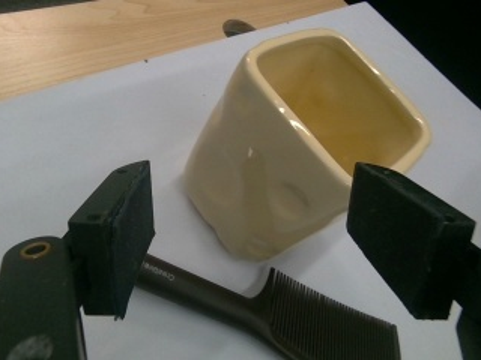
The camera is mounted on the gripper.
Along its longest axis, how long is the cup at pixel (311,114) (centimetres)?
~13.0 centimetres
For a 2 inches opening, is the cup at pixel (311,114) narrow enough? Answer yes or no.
no
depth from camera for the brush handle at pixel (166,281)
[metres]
~0.177 metres
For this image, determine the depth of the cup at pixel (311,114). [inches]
~8.1 inches
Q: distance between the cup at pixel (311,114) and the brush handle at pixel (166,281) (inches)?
~5.2 inches
